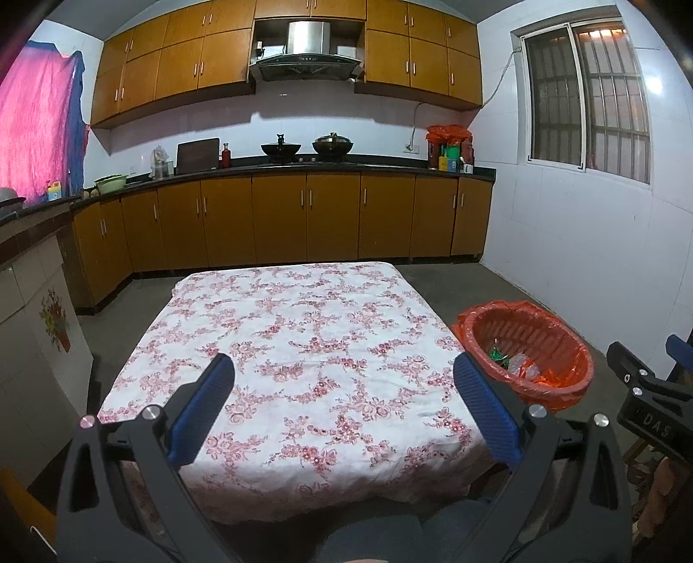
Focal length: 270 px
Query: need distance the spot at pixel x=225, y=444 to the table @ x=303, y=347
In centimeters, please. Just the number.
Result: 19.6
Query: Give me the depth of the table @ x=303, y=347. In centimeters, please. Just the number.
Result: 39.4
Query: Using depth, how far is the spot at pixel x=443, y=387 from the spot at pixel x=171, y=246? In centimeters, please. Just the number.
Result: 204.4
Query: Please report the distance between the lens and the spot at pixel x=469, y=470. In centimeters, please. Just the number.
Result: 26.5
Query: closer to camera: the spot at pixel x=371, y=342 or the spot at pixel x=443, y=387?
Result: spot at pixel x=443, y=387
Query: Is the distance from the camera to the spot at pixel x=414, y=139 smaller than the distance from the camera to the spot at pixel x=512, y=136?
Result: No.
